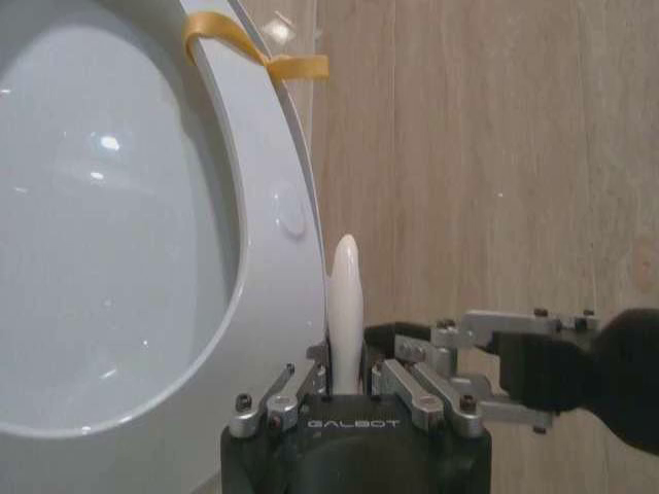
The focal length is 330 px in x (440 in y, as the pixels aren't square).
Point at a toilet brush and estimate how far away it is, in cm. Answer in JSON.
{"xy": [344, 309], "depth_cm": 20.0}
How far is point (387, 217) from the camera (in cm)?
66.2
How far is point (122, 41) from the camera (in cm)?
30.2
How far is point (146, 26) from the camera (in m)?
0.319
